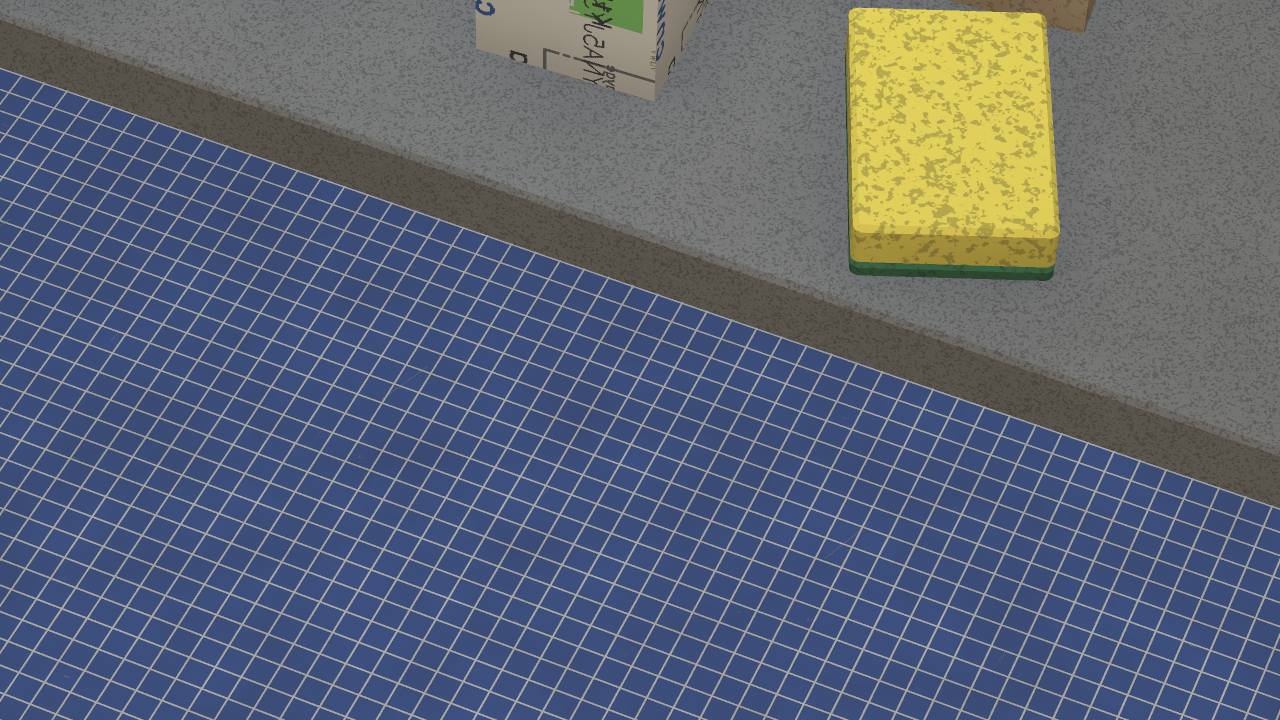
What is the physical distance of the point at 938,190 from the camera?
4.522 ft

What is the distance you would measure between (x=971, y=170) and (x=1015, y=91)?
0.043m

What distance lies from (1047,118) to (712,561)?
1.040 metres

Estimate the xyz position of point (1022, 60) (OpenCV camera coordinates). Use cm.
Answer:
(13.7, -10.7, 142.0)

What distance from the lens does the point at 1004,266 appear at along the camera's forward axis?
4.533 feet

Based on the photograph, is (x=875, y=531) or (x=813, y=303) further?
(x=875, y=531)

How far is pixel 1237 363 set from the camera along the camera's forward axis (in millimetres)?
1363

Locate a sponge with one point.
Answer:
[950, 145]

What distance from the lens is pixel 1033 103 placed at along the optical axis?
1407 mm

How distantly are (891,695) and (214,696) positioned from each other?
1.312ft

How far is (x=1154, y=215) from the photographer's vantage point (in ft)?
4.617

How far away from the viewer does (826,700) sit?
235.1cm

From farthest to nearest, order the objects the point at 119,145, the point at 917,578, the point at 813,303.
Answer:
the point at 119,145 → the point at 917,578 → the point at 813,303

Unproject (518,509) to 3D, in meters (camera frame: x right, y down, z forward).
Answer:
(-0.075, 0.092, 2.438)

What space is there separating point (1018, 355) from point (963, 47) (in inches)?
4.99

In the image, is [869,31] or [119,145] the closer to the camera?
[869,31]

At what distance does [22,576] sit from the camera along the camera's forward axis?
7.862ft

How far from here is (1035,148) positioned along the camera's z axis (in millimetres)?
1392
